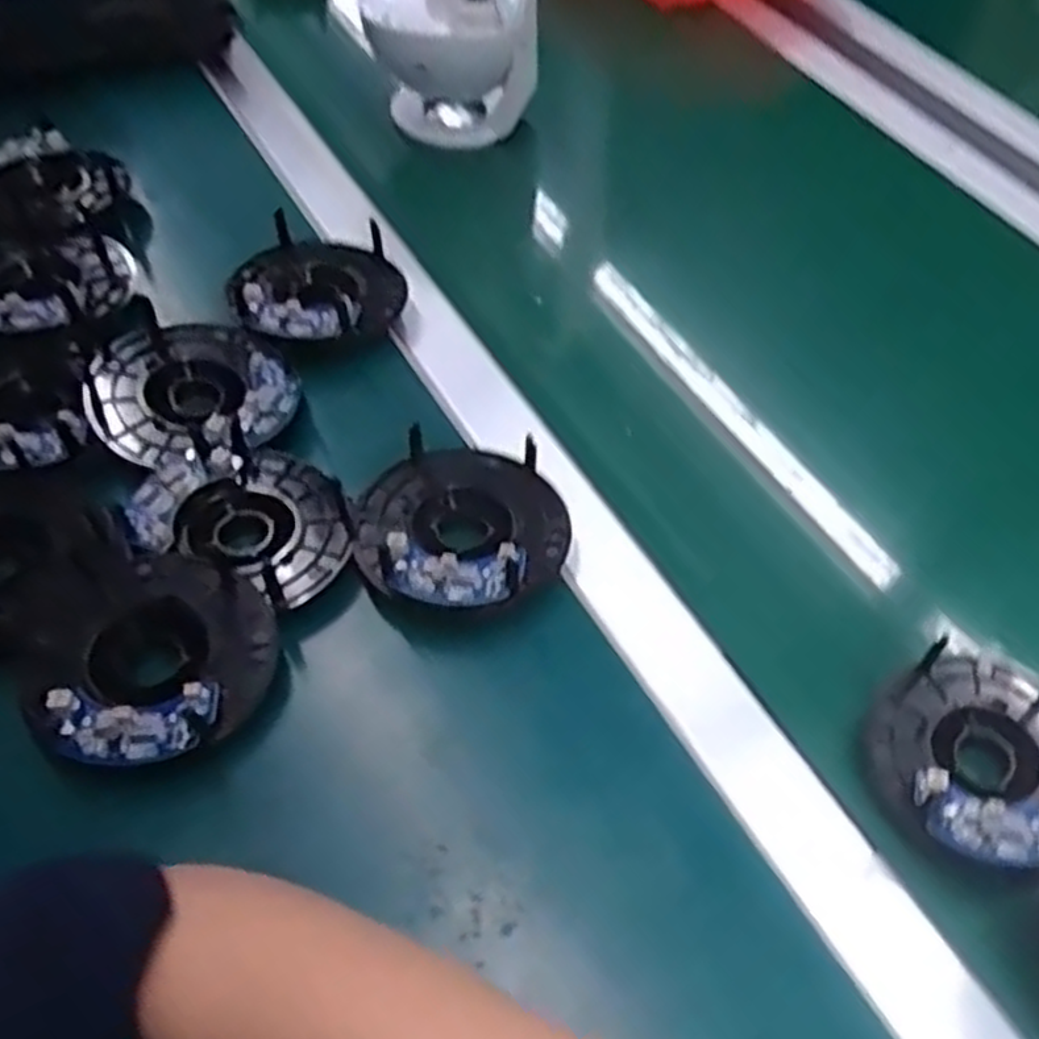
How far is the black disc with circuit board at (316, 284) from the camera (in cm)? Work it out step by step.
Opposite edges: (227, 283), (407, 283)
Actual size ≈ 10.6 cm
Size in pixels = 407 − 227 = 180 px
Focal length ≈ 940 px
Depth = focal length × actual size ÷ size in pixels = 940 × 10.6 ÷ 180 = 55.4 cm
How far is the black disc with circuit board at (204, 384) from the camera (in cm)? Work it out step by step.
Opposite edges: (81, 392), (301, 392)
Actual size ≈ 11.6 cm
Size in pixels = 301 − 81 = 220 px
Depth = focal length × actual size ÷ size in pixels = 940 × 11.6 ÷ 220 = 49.6 cm
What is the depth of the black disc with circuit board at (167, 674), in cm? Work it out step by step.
Opposite edges: (24, 661), (280, 661)
Actual size ≈ 11.1 cm
Size in pixels = 280 − 24 = 256 px
Depth = focal length × actual size ÷ size in pixels = 940 × 11.1 ÷ 256 = 40.8 cm
